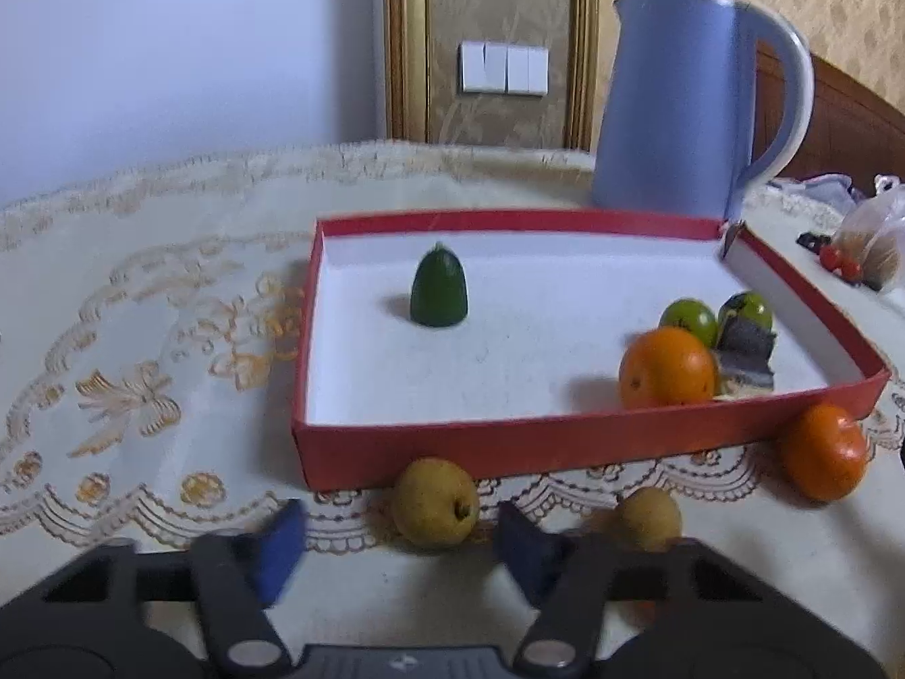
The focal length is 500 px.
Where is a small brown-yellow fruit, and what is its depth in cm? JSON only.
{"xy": [434, 501], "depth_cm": 15.1}
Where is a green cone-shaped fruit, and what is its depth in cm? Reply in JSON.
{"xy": [437, 302], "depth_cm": 25.2}
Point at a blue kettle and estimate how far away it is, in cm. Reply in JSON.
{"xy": [677, 129], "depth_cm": 32.8}
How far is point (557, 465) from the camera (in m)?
0.182
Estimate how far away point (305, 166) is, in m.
0.524
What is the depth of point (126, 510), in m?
0.170
